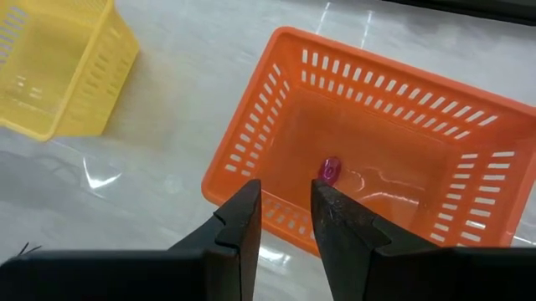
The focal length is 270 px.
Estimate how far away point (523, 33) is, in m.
0.196
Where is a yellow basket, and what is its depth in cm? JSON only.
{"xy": [69, 47], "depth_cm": 25.2}
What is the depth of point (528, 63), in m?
0.192
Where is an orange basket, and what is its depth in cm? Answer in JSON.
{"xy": [430, 139], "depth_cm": 19.1}
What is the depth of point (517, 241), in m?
0.177
